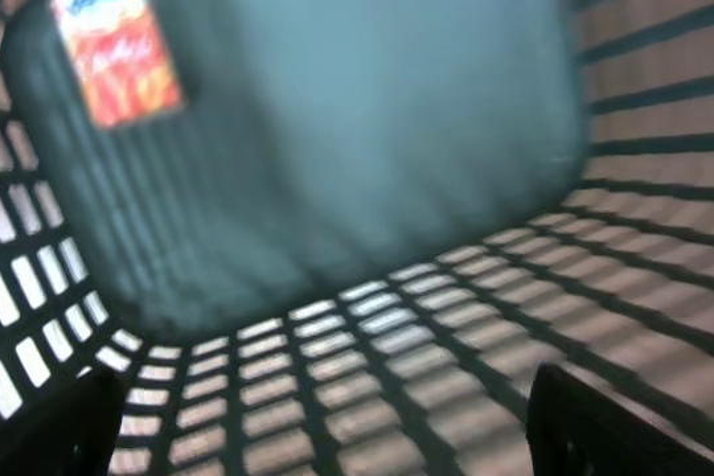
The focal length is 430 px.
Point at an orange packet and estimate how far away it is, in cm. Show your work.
Position in the image: (118, 60)
Edges: (73, 68), (160, 38)
Size in pixels = √((160 - 73)² + (68 - 38)²) = 92 px
Physical size ≈ 5.1 cm
Depth = focal length · physical size / size in pixels = 430 · 5.1 / 92 = 23.8 cm
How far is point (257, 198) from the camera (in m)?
0.291
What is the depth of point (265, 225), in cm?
29.4
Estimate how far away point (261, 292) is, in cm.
29.8
